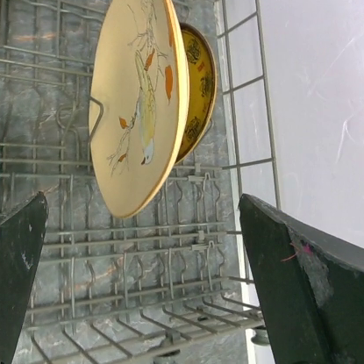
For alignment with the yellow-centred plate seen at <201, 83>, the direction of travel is right.
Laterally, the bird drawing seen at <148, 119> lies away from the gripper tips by 0.4 centimeters right.
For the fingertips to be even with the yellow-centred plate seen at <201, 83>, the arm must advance 17.6 centimeters.
